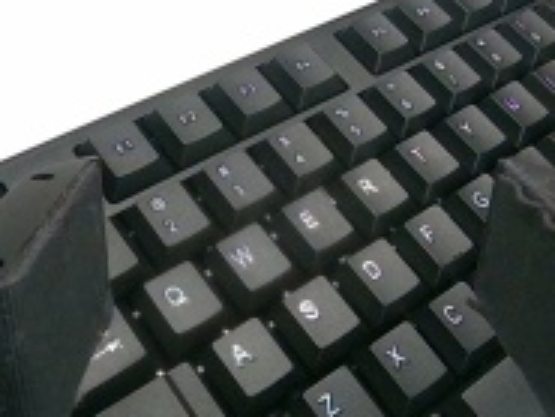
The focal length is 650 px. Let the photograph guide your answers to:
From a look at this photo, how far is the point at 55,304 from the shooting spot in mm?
86

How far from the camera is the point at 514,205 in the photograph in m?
0.103

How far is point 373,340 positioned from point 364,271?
16 millimetres

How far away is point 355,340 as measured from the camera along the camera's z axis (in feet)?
0.470

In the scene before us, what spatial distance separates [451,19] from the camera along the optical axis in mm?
204

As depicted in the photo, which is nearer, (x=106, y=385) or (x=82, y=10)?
(x=106, y=385)

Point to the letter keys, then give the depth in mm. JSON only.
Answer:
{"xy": [313, 316], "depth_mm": 141}

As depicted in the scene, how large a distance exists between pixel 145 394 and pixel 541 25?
0.544 ft

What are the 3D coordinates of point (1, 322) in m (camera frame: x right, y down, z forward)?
(-0.032, 0.013, 0.073)

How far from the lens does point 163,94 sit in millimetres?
172

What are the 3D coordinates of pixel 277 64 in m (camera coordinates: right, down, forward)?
(0.000, -0.039, 0.182)

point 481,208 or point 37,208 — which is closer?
point 37,208

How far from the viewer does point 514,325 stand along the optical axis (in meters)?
0.102

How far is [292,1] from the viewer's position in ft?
0.760

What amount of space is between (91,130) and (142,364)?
63mm

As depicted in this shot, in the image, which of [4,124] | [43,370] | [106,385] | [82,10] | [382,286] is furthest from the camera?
[82,10]

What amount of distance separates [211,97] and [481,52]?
8.2 centimetres

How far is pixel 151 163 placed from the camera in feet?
0.510
